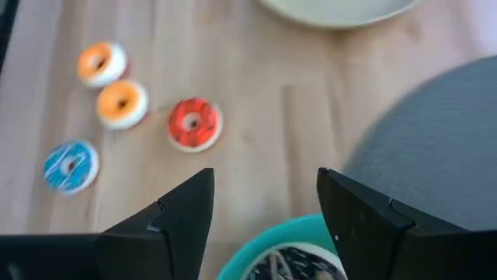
1. If this image loads line by line from the top down, which of the blue donut @ (x=71, y=162) or the yellow donut @ (x=123, y=98) appears on screen first?
The yellow donut
2. Coming at the blue donut @ (x=71, y=162) from the side nearest the gripper: is that from the right or left in the image?
Right
